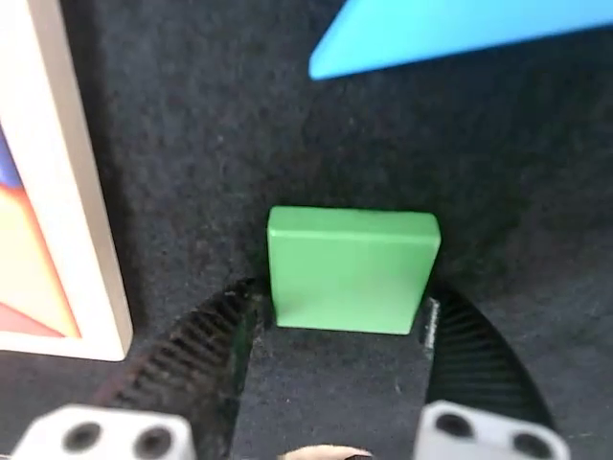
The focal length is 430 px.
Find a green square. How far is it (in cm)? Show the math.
Position in the image: (353, 269)
Edge pixels: (268, 266), (430, 274)
Apparent size = √((430 − 268)² + (274 − 266)²) = 162 px
True size ≈ 4.1 cm
Distance = focal length × true size ÷ apparent size = 430 × 4.1 ÷ 162 = 10.9 cm
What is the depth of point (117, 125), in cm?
9.1
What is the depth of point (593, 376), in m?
0.153
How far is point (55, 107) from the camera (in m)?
0.082
